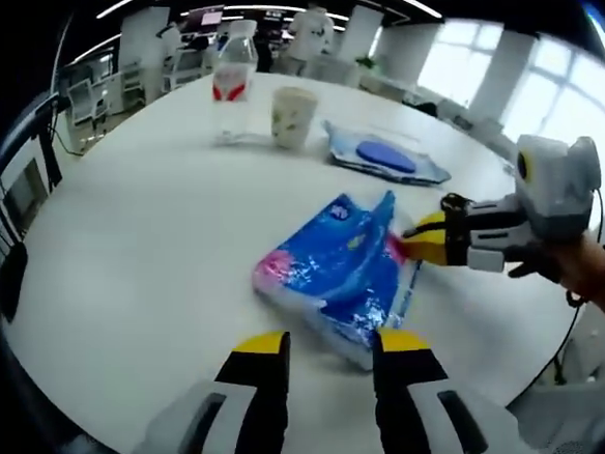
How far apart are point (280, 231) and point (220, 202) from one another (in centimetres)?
6.8

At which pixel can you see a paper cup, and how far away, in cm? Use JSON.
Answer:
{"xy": [293, 116], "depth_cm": 25.7}

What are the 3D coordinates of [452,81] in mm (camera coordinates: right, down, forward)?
(2338, -2460, 2380)

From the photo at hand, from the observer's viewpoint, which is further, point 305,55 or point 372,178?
point 305,55

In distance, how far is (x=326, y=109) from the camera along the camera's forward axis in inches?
19.25

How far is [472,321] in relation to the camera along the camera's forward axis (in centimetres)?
14.9

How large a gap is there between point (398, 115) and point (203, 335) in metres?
0.82

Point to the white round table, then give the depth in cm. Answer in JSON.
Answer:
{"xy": [147, 243], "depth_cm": 15.5}

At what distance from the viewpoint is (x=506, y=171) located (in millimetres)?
719

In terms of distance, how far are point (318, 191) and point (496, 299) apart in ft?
0.82

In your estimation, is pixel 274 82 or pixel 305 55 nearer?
pixel 274 82

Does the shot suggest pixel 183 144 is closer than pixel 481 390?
No

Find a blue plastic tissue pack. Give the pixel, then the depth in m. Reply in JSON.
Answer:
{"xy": [334, 263], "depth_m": 0.157}

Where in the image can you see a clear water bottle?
[233, 82]

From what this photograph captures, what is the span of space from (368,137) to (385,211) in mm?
236

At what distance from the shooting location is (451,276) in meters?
0.19

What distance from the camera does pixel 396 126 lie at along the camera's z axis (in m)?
0.53

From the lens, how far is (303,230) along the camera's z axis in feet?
0.61

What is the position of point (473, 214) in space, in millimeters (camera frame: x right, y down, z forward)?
(154, -14, 155)

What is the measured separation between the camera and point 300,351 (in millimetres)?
122

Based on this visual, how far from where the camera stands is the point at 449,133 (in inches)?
30.22
